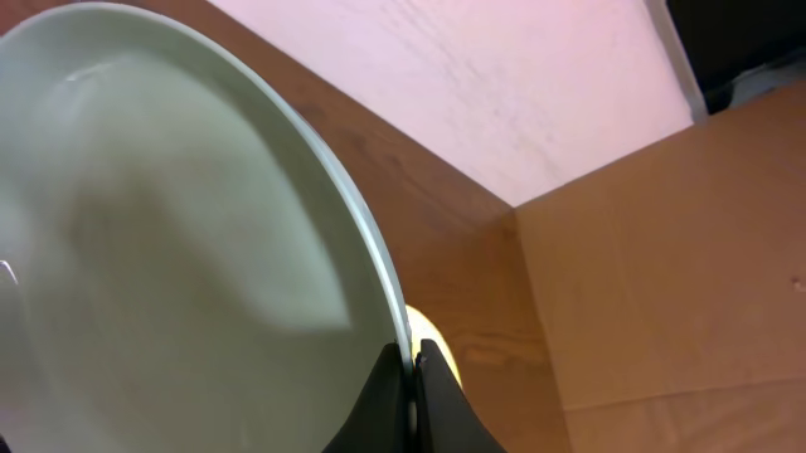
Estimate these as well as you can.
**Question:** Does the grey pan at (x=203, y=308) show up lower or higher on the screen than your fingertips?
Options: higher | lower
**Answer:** higher

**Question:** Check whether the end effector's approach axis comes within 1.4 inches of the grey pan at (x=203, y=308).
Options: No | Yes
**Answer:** No

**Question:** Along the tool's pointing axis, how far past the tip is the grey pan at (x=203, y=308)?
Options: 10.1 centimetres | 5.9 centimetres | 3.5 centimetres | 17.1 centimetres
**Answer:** 3.5 centimetres

